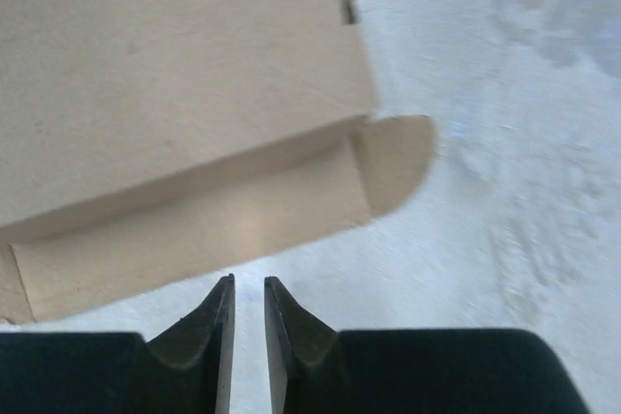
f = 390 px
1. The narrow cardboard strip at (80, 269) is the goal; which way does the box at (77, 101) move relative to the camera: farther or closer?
farther
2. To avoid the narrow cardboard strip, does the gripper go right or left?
right
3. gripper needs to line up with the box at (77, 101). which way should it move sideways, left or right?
left
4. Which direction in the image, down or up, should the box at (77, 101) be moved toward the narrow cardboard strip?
down
